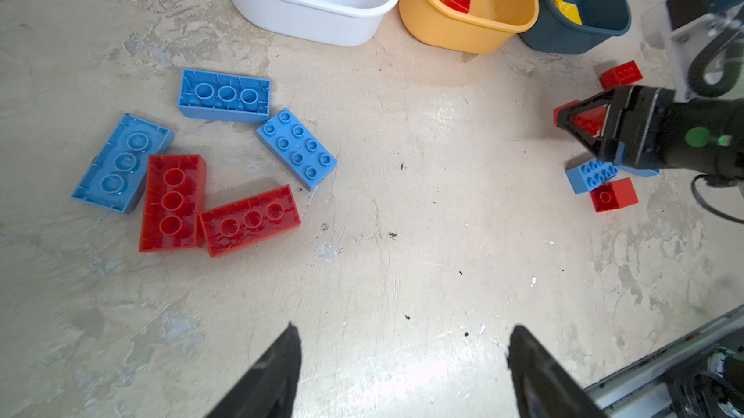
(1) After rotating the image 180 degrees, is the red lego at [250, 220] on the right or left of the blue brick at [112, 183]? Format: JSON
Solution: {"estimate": "left"}
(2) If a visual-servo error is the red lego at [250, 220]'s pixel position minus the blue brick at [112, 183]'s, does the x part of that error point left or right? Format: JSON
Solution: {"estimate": "right"}
